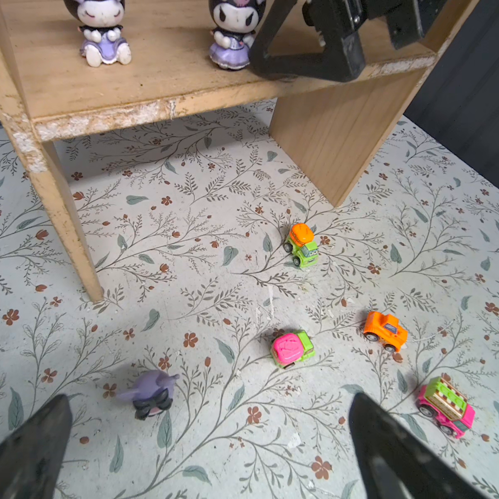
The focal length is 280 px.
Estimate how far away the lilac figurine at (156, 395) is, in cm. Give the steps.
Physical size ≈ 3.6 cm
Opposite edges: (139, 376), (168, 408)
Apparent size = √((168 - 139)² + (408 - 376)²) = 43 px
Depth = focal length · physical size / apparent size = 280 · 3.6 / 43 = 23.4 cm
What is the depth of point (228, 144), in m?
0.513
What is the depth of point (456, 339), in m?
0.355
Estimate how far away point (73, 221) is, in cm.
22.6
